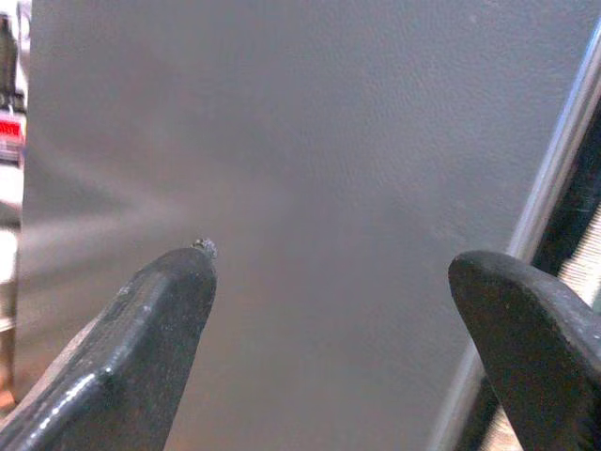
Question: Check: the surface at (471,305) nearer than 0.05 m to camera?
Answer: No

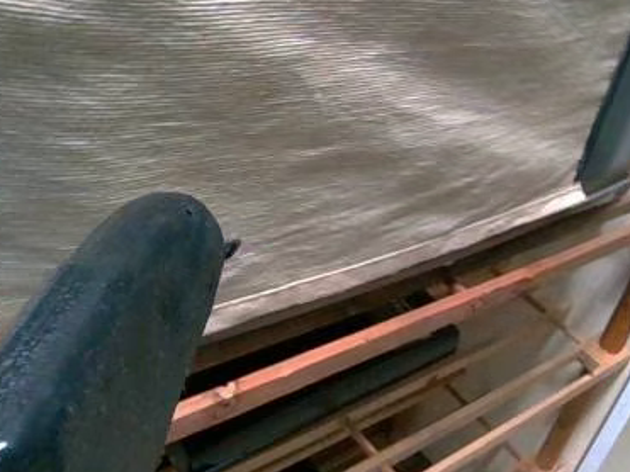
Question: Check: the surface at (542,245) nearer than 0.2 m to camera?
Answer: No

